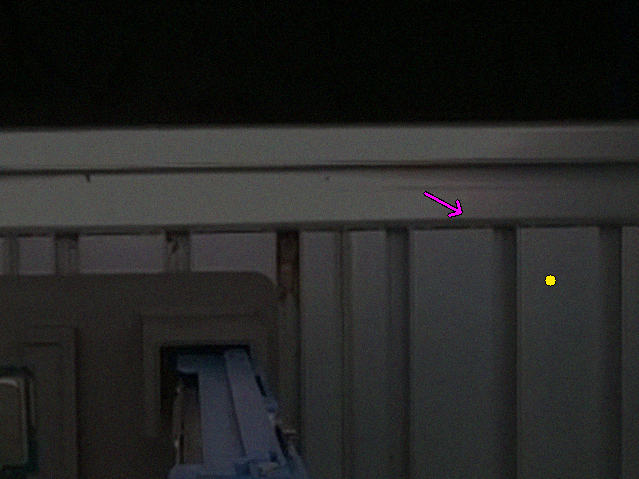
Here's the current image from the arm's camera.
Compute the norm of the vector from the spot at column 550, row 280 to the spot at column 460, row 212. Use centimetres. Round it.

4 cm

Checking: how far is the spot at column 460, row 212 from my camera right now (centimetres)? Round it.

32 cm

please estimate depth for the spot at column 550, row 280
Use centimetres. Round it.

33 cm

